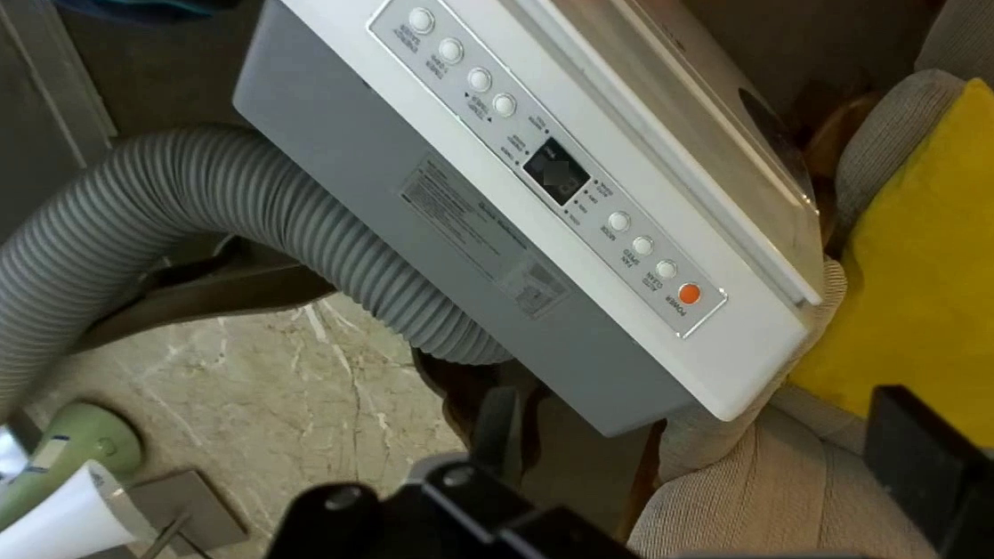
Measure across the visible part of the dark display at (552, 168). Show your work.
Actual span ~ 3.9 cm
Edges: (536, 152), (576, 192)
Span in pixels = sqrt((576 - 536)**2 + (192 - 152)**2) = 57 px
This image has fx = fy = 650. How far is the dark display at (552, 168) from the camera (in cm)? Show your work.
Depth = focal length * actual span / span in pixels = 650 * 3.9 / 57 = 44.5 cm
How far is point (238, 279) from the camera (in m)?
1.13
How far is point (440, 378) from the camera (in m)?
0.93
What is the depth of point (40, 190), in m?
1.26
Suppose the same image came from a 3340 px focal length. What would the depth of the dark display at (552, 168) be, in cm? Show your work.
Depth = focal length * actual span / span in pixels = 3340 * 3.9 / 57 = 228.5 cm
